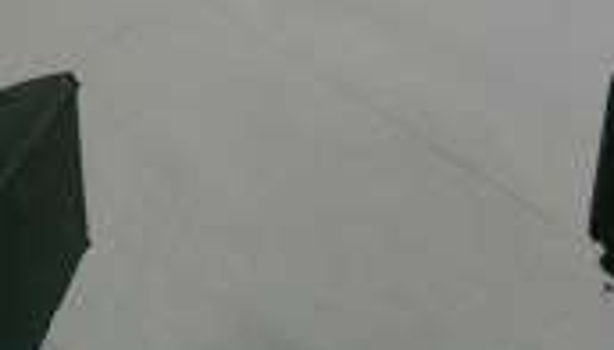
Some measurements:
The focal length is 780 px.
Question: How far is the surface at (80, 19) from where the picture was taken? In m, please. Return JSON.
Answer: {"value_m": 0.205}

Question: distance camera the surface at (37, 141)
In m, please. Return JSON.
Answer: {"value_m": 0.084}

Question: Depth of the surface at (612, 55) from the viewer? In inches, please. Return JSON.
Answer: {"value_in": 8.6}

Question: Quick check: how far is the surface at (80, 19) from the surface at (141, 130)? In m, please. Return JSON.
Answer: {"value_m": 0.043}

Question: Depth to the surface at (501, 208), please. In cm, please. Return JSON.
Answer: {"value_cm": 18.4}

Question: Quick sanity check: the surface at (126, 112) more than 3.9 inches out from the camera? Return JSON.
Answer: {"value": true}

